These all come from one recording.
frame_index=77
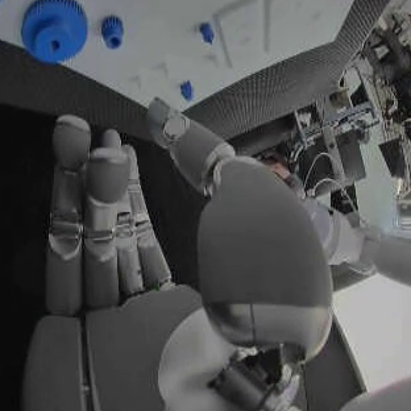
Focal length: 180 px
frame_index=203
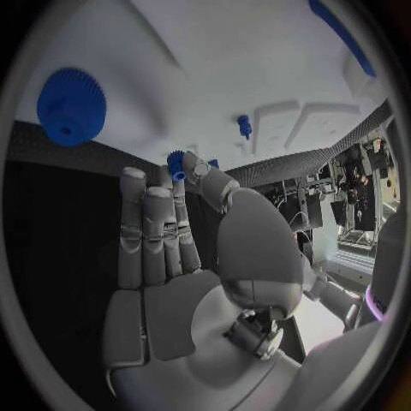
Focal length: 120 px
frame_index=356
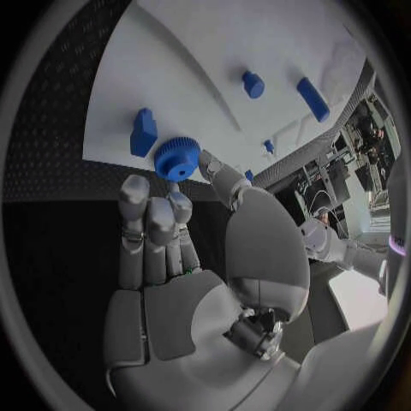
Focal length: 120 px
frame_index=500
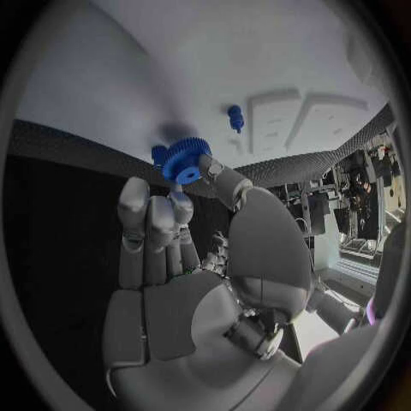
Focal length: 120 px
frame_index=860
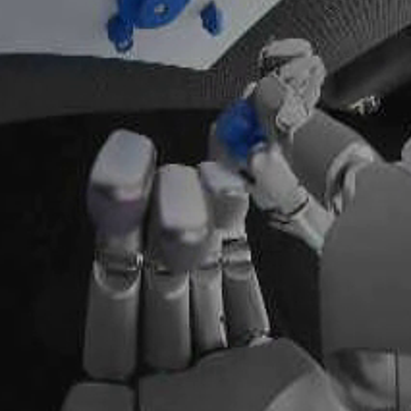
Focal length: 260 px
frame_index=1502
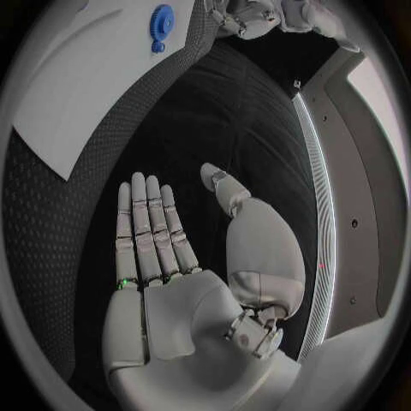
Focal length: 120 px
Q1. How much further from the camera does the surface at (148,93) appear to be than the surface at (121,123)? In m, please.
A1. 0.034

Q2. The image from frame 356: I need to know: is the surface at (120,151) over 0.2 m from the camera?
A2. no

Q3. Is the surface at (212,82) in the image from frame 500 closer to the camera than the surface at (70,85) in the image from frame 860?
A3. yes

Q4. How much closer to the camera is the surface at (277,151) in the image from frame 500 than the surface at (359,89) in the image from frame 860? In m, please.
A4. 0.960

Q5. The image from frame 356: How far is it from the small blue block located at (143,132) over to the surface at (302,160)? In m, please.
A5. 0.624

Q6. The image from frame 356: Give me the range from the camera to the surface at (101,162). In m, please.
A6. 0.096

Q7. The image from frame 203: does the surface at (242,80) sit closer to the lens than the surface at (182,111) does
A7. yes

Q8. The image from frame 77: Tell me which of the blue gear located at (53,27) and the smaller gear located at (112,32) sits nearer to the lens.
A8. blue gear

